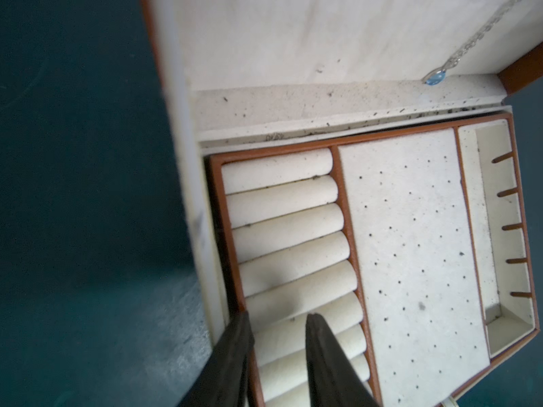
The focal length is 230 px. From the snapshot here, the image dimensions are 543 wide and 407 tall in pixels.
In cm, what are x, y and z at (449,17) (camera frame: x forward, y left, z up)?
(9.0, -7.5, 7.3)

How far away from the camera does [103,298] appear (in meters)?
0.133

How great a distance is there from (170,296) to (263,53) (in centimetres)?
13.5

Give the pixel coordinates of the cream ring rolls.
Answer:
(284, 218)

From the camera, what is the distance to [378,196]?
0.392ft

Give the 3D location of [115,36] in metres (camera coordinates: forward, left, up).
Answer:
(0.132, 0.090, 0.091)

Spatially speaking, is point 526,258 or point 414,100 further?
point 526,258

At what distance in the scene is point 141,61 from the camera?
0.449ft

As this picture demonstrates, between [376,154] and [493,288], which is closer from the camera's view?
[376,154]

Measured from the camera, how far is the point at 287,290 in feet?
0.331

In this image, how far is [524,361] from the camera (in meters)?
0.265

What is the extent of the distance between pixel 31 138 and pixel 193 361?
14.9 centimetres

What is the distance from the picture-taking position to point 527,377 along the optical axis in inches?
10.53

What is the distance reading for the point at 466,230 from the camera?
140 mm

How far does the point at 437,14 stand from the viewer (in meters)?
0.088

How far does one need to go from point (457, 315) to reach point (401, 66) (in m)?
0.142

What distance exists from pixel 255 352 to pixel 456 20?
15.6cm

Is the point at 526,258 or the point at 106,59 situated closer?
the point at 106,59

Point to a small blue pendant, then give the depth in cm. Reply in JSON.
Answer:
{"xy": [434, 78], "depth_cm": 12.6}
